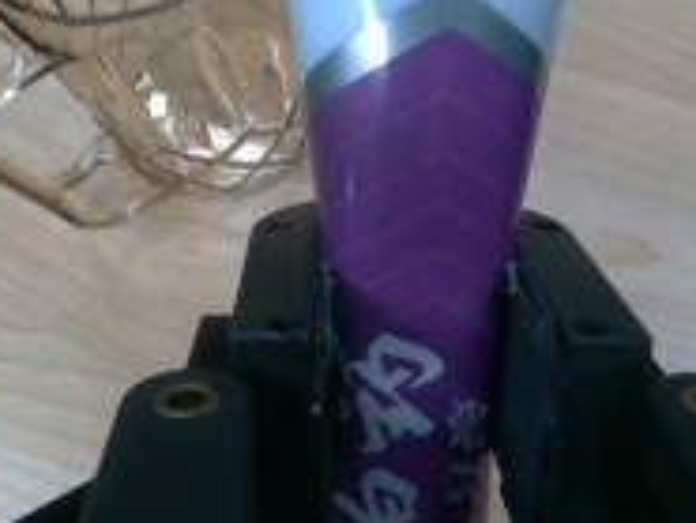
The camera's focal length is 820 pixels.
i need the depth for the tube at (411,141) 8.1 centimetres
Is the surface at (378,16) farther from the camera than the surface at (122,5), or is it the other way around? the surface at (122,5)
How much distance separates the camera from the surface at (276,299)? 8.2 centimetres
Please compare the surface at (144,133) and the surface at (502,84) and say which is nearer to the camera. the surface at (502,84)
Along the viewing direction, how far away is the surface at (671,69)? 25.7 centimetres
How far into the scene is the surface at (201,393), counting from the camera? 7.3 centimetres
